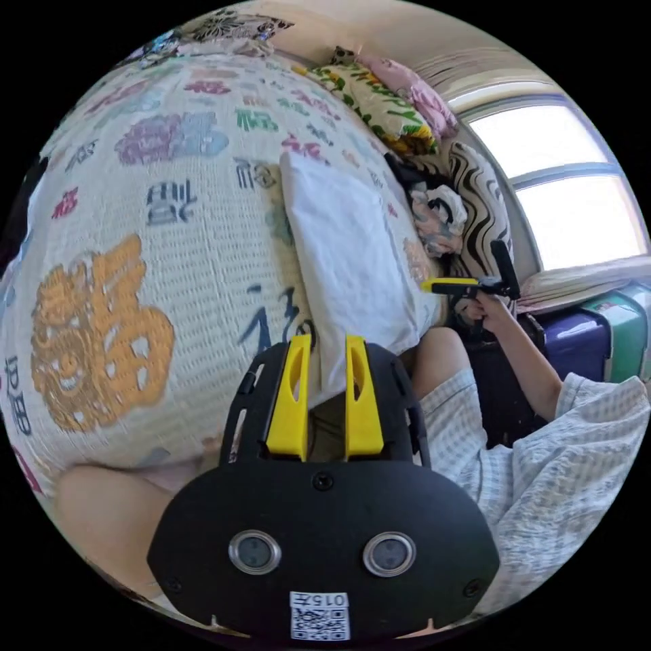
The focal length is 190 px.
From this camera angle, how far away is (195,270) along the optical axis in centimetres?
16.4

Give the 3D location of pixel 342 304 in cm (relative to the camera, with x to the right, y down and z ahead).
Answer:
(2.2, -4.1, 27.5)

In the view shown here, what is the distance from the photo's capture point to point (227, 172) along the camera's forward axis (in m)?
0.186

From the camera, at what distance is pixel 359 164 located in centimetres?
40.6

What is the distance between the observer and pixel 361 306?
30.3 cm

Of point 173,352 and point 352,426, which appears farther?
point 173,352

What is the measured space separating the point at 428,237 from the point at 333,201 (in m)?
0.466

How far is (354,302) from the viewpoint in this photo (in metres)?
0.294

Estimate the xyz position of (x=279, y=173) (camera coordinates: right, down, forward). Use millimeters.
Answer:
(-79, -257, 240)

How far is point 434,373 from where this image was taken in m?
0.415

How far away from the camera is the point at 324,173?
0.288m

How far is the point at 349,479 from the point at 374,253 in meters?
0.373

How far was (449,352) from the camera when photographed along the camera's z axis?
1.453ft

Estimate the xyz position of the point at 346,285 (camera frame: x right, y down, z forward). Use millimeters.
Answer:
(30, -72, 286)

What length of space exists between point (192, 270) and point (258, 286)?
0.077 m

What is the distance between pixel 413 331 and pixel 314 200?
1.112 ft

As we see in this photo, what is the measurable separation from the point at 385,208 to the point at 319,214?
281 mm

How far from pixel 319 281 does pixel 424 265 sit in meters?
0.466

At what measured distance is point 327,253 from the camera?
0.886 ft

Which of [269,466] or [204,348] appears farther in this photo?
[204,348]

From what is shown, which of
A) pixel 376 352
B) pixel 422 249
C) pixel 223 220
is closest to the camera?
pixel 376 352

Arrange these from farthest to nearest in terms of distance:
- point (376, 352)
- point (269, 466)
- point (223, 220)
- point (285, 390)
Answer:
point (223, 220)
point (376, 352)
point (285, 390)
point (269, 466)
